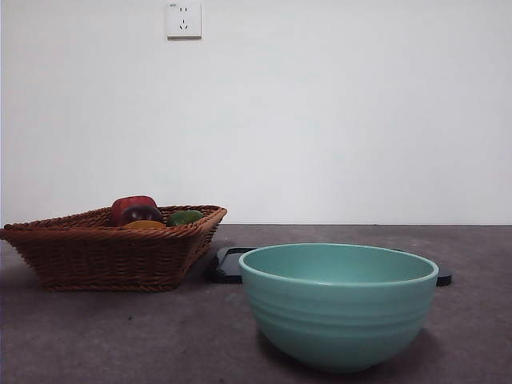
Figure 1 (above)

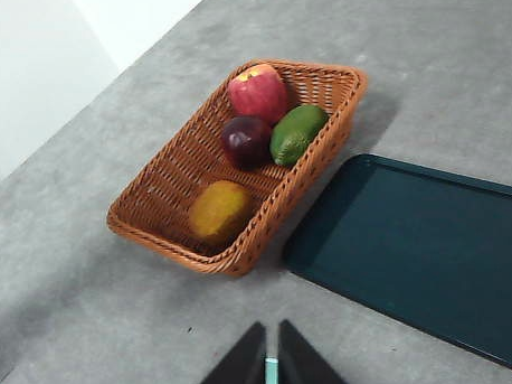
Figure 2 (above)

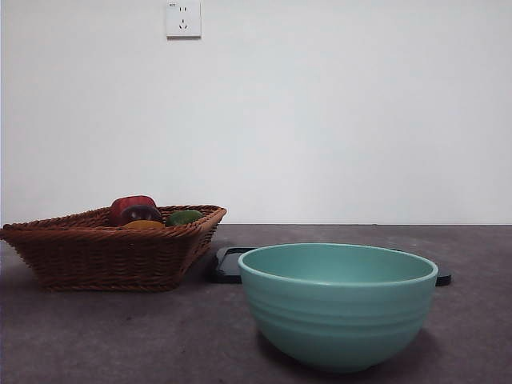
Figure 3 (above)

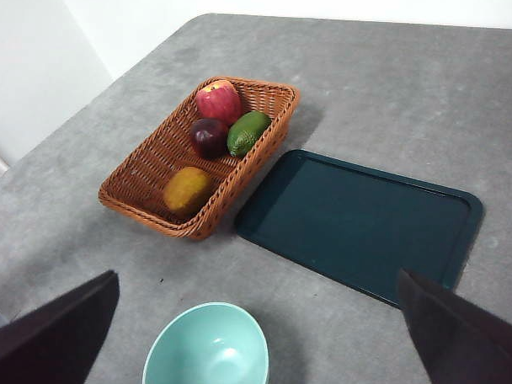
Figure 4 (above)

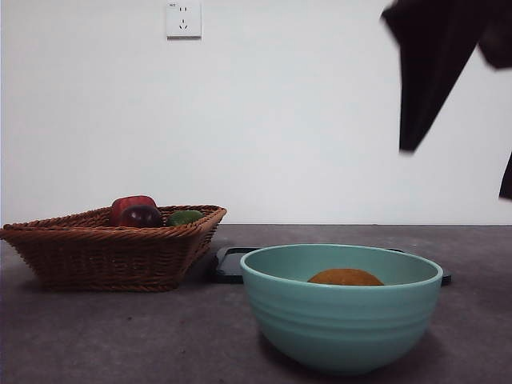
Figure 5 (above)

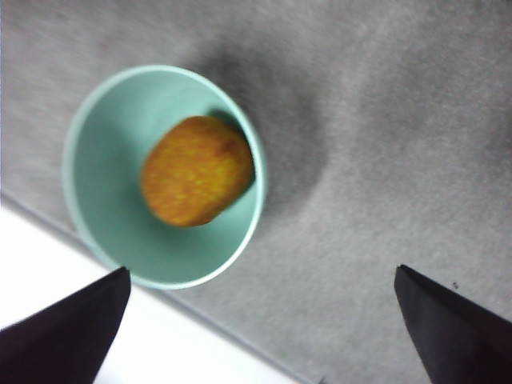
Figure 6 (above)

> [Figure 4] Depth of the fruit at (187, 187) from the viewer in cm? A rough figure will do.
50 centimeters.
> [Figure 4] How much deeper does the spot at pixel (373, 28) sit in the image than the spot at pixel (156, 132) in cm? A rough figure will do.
13 centimeters.
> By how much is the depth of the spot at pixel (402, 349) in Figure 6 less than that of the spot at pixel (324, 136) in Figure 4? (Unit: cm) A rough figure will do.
35 centimeters.
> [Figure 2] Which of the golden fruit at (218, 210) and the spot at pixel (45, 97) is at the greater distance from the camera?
The spot at pixel (45, 97).
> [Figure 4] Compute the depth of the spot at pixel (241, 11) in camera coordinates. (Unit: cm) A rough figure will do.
92 centimeters.
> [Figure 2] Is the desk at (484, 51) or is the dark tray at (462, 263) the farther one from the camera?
The desk.
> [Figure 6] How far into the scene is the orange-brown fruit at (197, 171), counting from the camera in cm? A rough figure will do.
20 centimeters.
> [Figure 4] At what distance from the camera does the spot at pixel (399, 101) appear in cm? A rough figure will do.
58 centimeters.
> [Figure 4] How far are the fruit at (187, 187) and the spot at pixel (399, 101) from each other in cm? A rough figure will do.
34 centimeters.
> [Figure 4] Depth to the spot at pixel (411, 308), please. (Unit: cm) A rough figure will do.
11 centimeters.
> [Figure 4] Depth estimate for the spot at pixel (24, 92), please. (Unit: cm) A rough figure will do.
133 centimeters.
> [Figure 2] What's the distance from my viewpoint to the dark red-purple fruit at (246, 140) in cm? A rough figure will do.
55 centimeters.
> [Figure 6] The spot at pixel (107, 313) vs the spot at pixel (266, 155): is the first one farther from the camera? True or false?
False.
